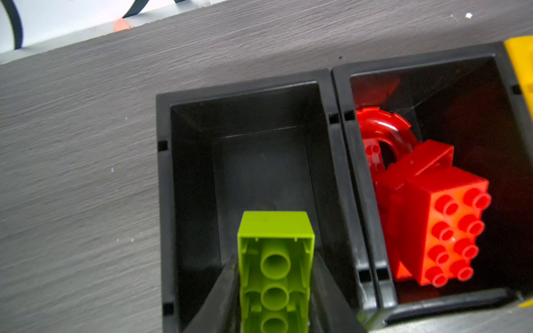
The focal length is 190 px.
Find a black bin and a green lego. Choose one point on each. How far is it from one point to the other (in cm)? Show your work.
Black bin: at (456, 95), depth ≈ 15.4 cm
Green lego: at (276, 235), depth ≈ 7.1 cm
Offset in the image plane ≈ 16.9 cm
Depth offset = 15.4 - 7.1 = 8.3 cm
Distance = sqrt(offset in the image plane^2 + depth offset^2) = sqrt(16.9^2 + 8.3^2) = 18.8 cm
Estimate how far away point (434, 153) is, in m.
0.15
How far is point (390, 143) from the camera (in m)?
0.18
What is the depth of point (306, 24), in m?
0.23
